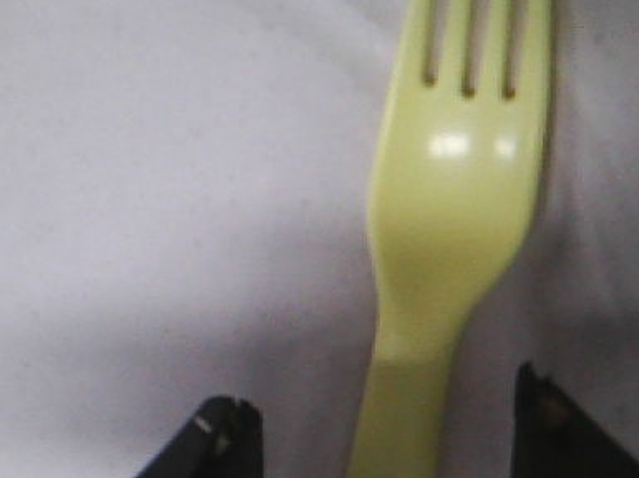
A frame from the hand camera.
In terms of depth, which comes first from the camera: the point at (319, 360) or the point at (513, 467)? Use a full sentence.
Of the point at (513, 467) and the point at (319, 360), the one nearer the lens is the point at (513, 467).
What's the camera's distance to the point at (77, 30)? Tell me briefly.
The point at (77, 30) is at a depth of 138 millimetres.
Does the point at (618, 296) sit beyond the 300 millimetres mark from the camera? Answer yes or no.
no
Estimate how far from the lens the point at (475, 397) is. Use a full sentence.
In this image, the depth of the point at (475, 397) is roughly 133 millimetres.
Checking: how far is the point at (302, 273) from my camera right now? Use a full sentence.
The point at (302, 273) lies at roughly 137 millimetres from the camera.
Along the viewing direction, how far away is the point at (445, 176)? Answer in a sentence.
The camera's distance to the point at (445, 176) comes out to 121 millimetres.
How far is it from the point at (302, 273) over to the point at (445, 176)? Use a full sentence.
The 3D distance between the point at (302, 273) and the point at (445, 176) comes to 31 millimetres.
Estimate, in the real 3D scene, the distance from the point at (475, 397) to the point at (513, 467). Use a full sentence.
The segment joining the point at (475, 397) and the point at (513, 467) has a length of 18 millimetres.
